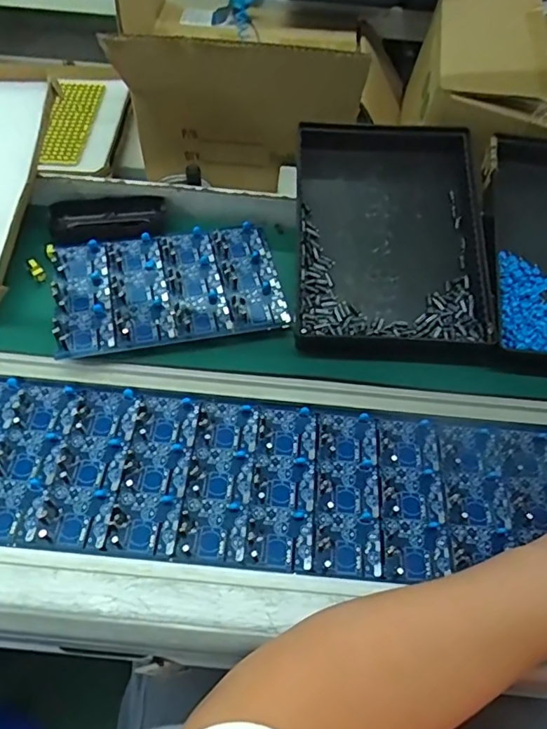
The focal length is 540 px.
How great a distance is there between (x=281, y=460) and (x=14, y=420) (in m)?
0.214

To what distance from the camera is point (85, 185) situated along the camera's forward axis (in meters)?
0.541

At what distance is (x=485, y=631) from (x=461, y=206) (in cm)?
38.6

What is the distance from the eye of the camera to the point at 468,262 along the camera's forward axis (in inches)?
20.00

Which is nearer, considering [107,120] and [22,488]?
[22,488]

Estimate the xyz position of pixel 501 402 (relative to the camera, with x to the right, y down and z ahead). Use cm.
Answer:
(19.4, 3.2, 46.1)

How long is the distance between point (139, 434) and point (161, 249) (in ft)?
0.615

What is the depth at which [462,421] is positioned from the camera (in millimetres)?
458

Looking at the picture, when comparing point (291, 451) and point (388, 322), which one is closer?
point (291, 451)

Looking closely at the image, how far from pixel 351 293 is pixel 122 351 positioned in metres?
0.210

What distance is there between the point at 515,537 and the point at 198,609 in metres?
0.236

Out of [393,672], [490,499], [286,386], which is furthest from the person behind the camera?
[286,386]

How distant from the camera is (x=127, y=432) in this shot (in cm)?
43.3

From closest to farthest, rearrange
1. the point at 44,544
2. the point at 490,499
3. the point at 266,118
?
the point at 44,544 → the point at 490,499 → the point at 266,118

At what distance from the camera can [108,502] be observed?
39.8 centimetres

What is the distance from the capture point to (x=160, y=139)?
70.8 cm

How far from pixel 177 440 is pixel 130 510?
6.5 cm

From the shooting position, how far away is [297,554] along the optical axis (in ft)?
1.264

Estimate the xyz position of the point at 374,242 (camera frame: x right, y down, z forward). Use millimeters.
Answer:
(98, -119, 527)

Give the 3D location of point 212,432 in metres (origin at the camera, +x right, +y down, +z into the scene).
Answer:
(-0.049, 0.055, 0.436)

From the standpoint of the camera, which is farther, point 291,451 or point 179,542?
point 291,451

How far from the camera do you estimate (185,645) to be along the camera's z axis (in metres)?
0.342

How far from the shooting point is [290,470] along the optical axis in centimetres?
42.4
